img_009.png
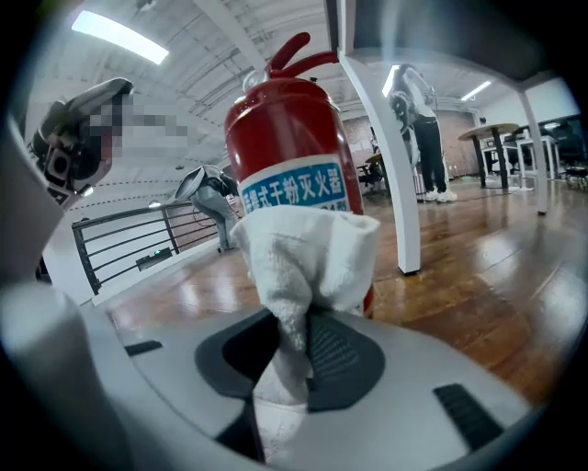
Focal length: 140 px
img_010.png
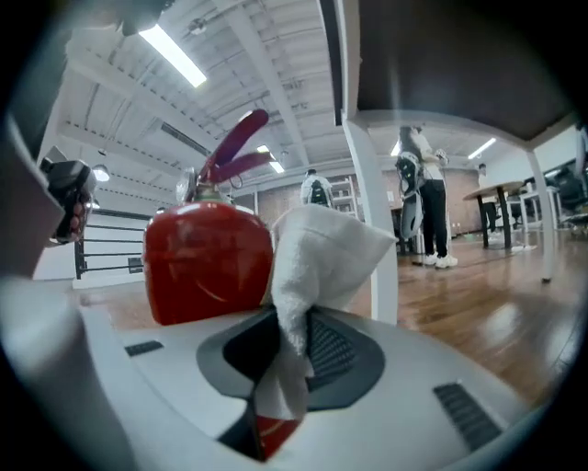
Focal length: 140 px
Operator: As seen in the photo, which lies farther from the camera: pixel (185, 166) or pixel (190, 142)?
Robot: Pixel (185, 166).
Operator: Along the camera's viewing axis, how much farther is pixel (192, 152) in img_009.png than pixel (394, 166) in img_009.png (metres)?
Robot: Around 3.27 m.
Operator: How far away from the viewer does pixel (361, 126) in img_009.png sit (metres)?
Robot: Around 3.34 m.
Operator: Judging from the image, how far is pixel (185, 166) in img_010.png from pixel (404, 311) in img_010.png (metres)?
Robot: Around 5.52 m.
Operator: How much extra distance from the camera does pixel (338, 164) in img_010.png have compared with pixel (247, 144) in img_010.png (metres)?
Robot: Around 0.85 m.
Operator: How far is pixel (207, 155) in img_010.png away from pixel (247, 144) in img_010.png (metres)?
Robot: Around 1.10 m.
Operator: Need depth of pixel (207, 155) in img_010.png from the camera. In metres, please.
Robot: Around 2.96 m.
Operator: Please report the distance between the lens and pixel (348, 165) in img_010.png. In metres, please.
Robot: Around 4.04 m.
